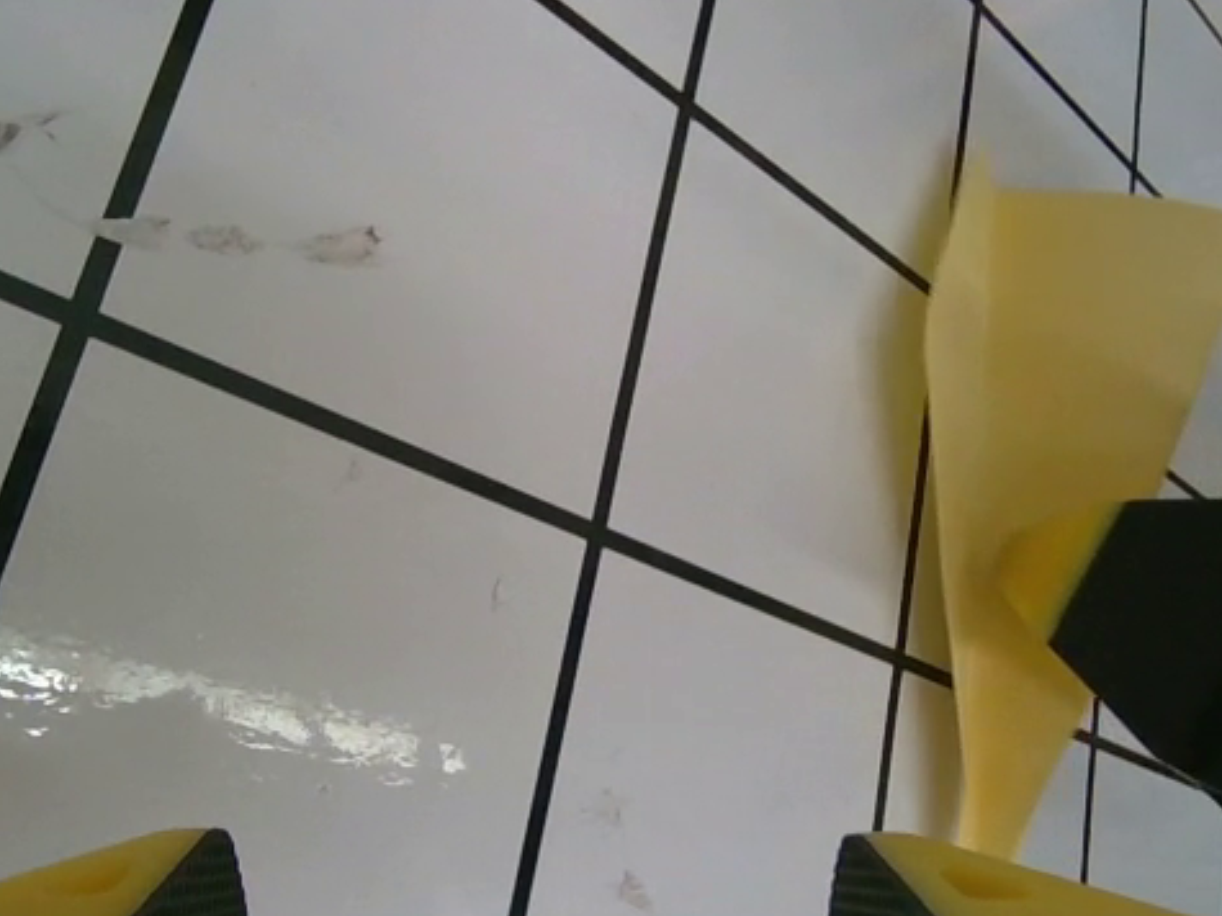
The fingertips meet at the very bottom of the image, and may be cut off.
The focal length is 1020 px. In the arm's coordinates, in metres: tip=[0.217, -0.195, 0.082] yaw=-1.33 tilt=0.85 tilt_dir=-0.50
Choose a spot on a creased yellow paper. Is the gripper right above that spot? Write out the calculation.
Creased yellow paper: at (1079, 307)
Where the gripper would land: (232, 783)
Offset right in the image ≈ 0.223 m
Offset up in the image ≈ 0.111 m
Image right, in the arm's axes = (cos(yaw), sin(yaw)) = (cos(-1.33), sin(-1.33)) = (0.238, -0.971)
Image up, in the arm's axes = (-sin(yaw), cos(yaw)) = (0.971, 0.238)
Move = offset right × image right + offset up × image up = 0.223 × (0.238, -0.971) + 0.111 × (0.971, 0.238) = (0.161, -0.190) m
New position = tip + move = (0.217, -0.195) + (0.161, -0.190) = (0.378, -0.385) m
Distance to move = √(0.161² + (-0.190)²) = 0.249 m
Lined up (within 0.02 m)? 0.249 ≥ 0.02, so no
